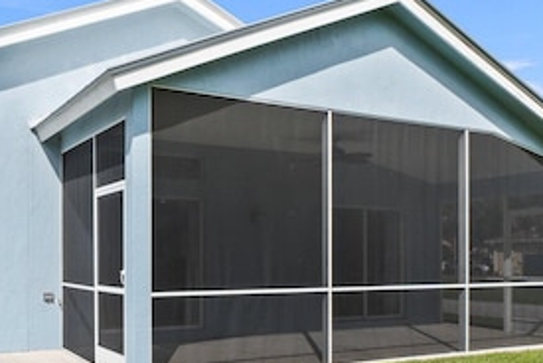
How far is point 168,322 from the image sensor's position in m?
7.33

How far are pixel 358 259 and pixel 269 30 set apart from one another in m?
3.32

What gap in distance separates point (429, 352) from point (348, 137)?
3.40m

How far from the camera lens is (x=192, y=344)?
7.63 meters

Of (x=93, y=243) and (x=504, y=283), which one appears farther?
(x=504, y=283)

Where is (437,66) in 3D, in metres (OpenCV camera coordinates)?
(2.39, -1.72, 10.52)

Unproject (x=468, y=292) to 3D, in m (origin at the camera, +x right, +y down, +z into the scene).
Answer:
(2.89, 1.72, 10.36)

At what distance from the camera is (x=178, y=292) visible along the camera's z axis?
24.3 feet

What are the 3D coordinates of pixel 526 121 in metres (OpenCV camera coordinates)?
(3.97, -0.93, 11.48)

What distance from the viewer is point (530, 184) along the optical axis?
1165cm

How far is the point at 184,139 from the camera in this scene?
7708 mm

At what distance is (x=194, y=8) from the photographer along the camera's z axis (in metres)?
11.8

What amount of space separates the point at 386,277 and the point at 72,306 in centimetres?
451

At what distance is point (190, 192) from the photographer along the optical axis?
769 centimetres

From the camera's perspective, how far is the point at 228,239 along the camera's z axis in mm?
8000

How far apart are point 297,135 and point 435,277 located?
3107mm

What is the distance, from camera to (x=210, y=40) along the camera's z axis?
25.0 feet

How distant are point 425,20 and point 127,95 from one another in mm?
4721

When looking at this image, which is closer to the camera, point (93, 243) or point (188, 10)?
point (93, 243)

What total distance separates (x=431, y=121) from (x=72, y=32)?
5.69 metres

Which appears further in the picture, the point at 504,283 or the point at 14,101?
the point at 504,283
